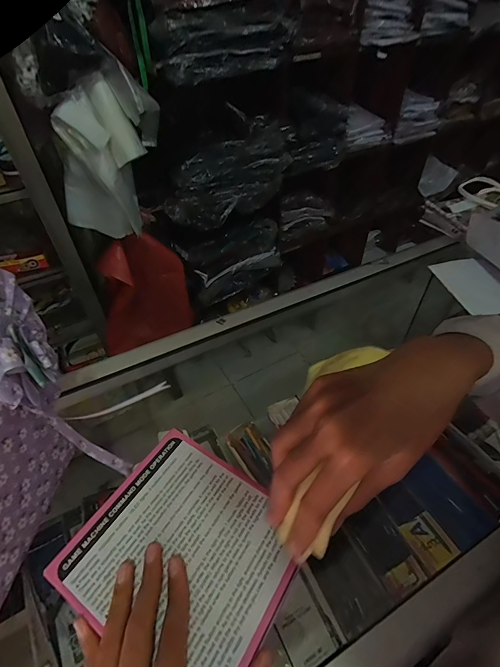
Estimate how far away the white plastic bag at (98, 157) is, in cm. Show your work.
Opposite edges: (113, 55), (86, 229)
Actual size ≈ 41.1 cm
Apparent size = √((113 - 86)² + (229 - 55)²) = 176 px
Focal length ≈ 350 px
Depth = focal length · actual size / apparent size = 350 · 41.1 / 176 = 81.7 cm
